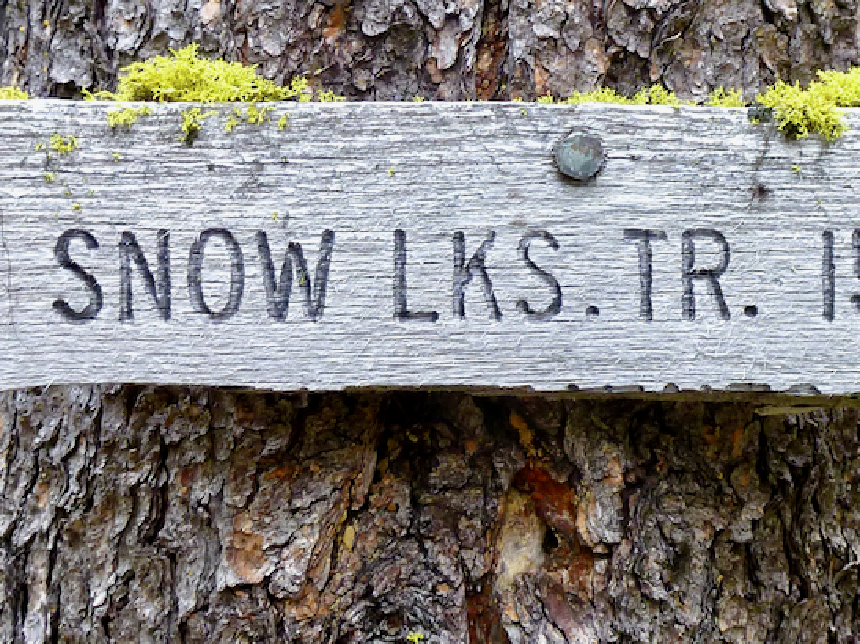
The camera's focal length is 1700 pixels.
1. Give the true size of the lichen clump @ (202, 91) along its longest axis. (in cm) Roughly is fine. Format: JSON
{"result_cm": 10}
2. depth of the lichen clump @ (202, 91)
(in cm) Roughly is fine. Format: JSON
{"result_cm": 73}
